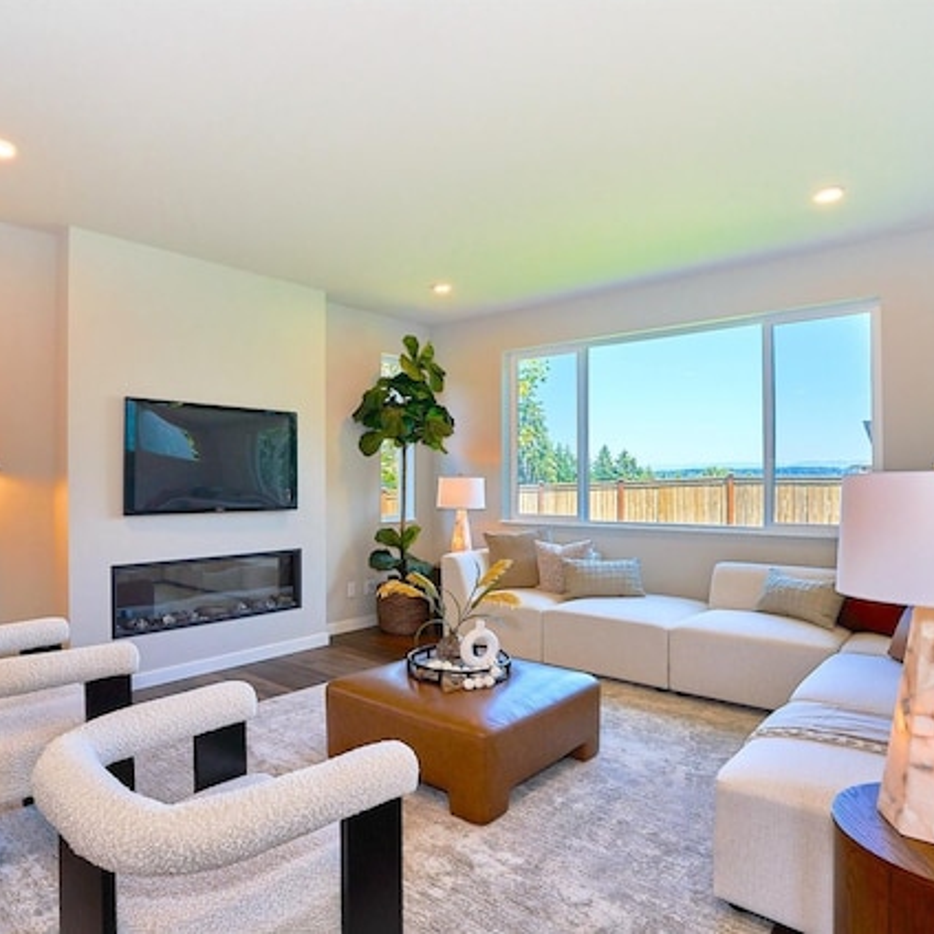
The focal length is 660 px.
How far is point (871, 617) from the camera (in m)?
3.596
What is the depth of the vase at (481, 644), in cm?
293.4
